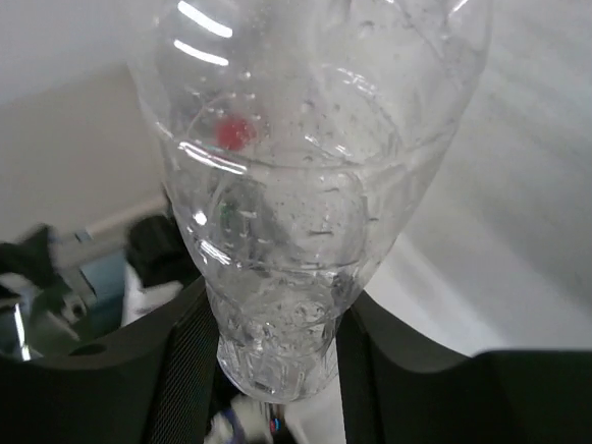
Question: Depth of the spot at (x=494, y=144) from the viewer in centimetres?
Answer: about 15.9cm

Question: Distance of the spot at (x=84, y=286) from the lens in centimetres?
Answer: about 91.0cm

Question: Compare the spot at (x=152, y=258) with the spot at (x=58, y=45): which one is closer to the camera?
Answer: the spot at (x=152, y=258)

